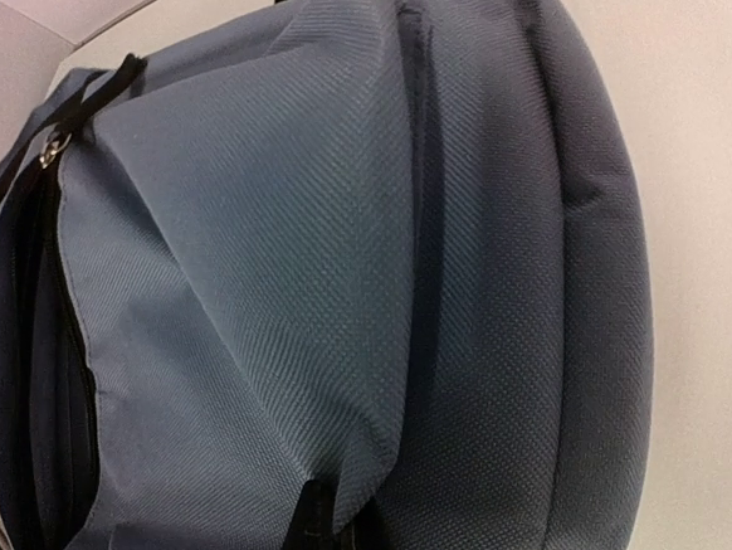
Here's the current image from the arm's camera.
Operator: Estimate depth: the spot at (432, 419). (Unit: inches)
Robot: Approximately 3.7 inches
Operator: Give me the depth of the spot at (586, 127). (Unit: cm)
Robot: Approximately 11.9 centimeters
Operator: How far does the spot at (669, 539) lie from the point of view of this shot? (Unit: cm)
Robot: Approximately 12.8 centimeters
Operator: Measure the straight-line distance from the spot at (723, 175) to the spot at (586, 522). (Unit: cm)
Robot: Approximately 16.1 centimeters
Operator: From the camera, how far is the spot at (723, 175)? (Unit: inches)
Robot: Approximately 5.8 inches
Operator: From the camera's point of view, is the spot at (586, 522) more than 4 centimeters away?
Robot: Yes
